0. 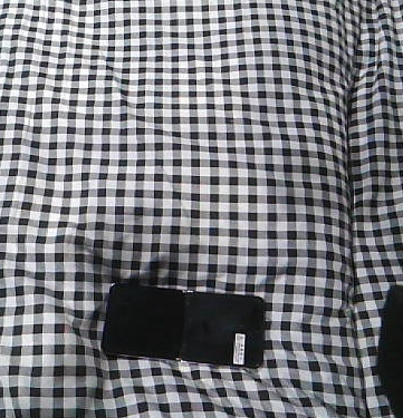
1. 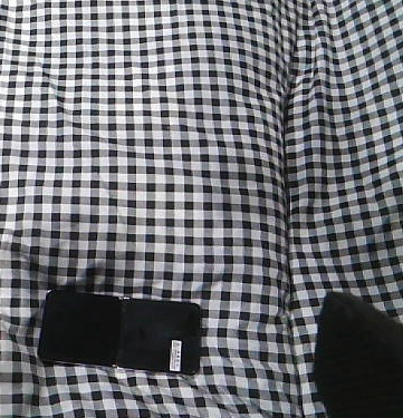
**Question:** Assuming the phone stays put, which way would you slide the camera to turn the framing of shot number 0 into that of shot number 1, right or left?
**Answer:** right

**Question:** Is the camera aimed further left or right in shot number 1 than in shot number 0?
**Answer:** right

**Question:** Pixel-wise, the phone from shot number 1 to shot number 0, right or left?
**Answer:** right

